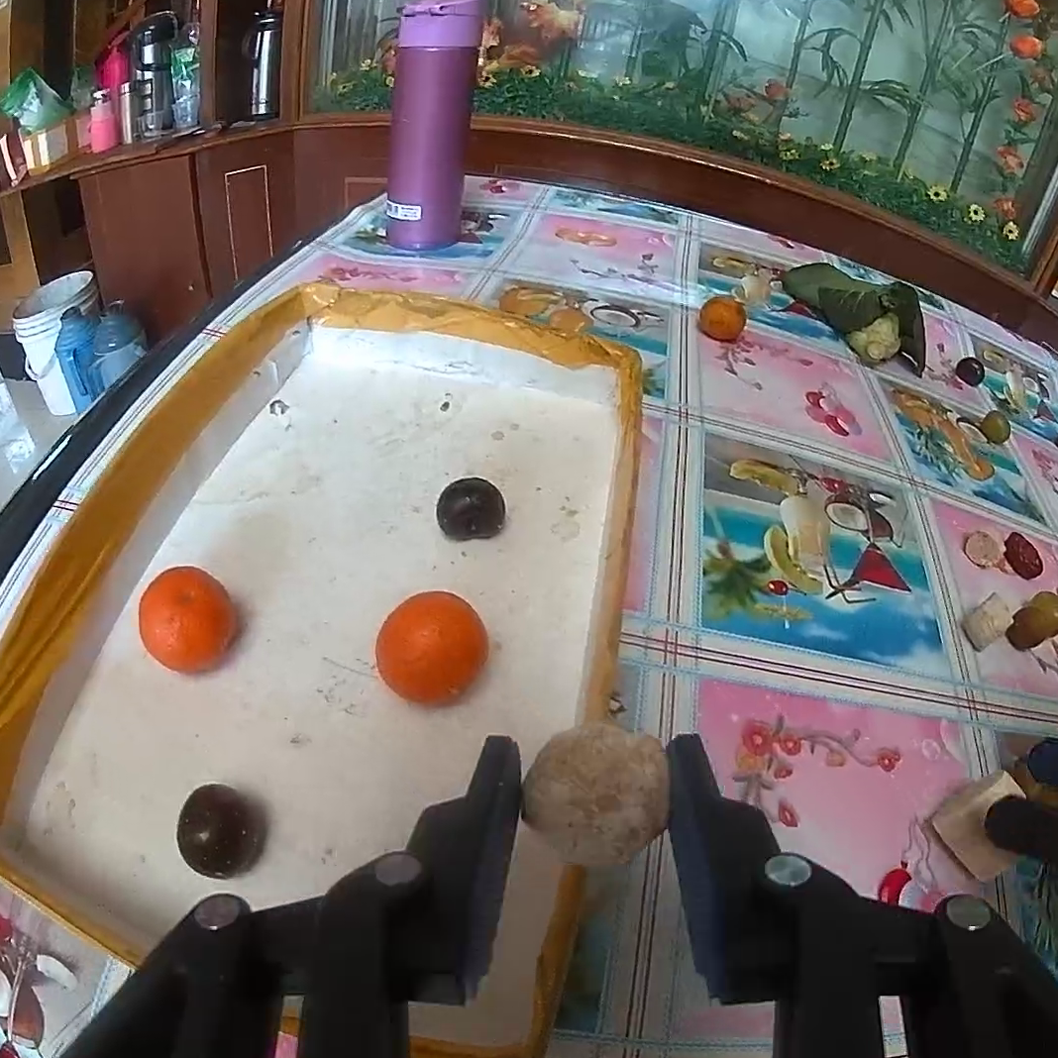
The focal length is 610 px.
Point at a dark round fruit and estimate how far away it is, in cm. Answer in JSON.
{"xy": [469, 510], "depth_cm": 22.4}
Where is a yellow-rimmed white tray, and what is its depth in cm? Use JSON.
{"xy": [292, 466], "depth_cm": 24.2}
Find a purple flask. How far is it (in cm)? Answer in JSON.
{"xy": [425, 166], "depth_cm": 36.3}
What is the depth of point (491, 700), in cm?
19.5
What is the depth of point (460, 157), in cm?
37.4
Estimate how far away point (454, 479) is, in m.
0.26
